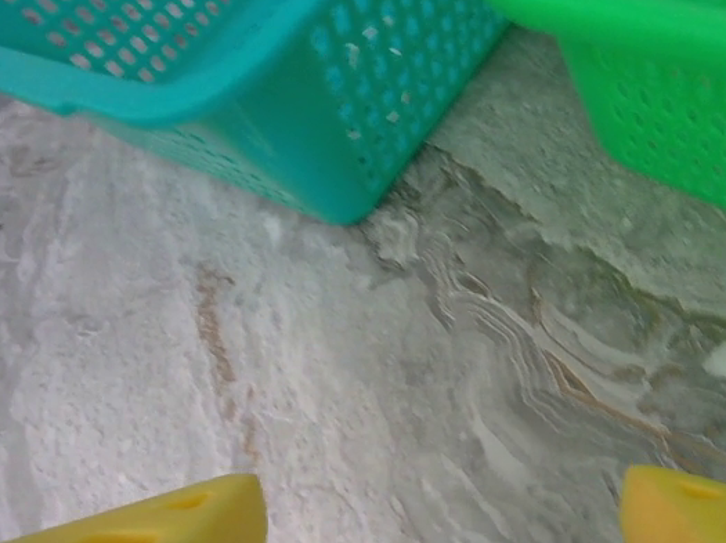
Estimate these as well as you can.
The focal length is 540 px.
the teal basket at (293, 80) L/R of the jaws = Left.
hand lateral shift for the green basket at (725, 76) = Right by 5 cm.
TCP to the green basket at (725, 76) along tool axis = 4 cm.
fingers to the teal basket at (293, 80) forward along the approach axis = 10 cm.
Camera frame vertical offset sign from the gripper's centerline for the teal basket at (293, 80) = Up.
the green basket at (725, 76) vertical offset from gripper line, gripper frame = Up by 7 cm.
